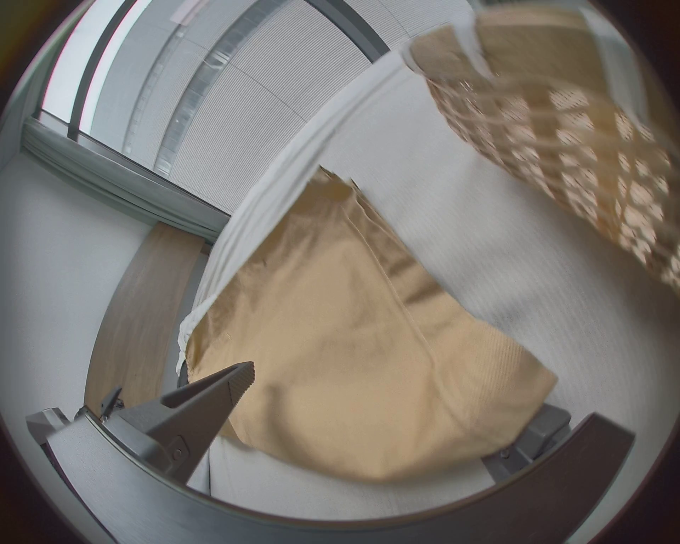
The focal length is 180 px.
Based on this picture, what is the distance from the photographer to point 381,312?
0.109m

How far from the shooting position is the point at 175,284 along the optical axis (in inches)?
34.21

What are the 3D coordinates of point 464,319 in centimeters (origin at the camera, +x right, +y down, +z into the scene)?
(5.9, 2.2, 7.5)

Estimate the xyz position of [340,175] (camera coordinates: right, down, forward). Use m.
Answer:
(0.001, -0.127, 0.223)

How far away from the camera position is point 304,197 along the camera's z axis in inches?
6.95

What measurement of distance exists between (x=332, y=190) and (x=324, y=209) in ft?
0.065

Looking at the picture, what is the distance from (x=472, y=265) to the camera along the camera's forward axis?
0.080 metres

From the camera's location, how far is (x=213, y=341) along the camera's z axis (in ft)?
0.893

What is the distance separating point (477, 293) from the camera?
0.074 m

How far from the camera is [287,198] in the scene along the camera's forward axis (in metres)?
0.332

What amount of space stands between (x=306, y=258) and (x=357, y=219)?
2.58 inches

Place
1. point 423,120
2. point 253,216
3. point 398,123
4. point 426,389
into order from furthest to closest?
point 253,216
point 398,123
point 423,120
point 426,389

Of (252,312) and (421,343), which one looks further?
(252,312)

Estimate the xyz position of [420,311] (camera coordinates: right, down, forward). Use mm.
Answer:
(44, 21, 92)

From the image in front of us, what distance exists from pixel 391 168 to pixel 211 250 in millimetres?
1428

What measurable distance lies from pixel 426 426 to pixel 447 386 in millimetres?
22

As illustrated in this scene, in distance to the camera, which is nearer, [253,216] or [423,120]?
[423,120]

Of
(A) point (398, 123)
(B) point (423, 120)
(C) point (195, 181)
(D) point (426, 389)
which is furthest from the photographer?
(C) point (195, 181)

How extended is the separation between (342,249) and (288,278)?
7.2 cm

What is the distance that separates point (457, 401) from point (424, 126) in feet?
0.735

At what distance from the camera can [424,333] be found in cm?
8.7

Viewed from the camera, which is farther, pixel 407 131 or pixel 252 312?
pixel 252 312

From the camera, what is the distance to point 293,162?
0.446 meters
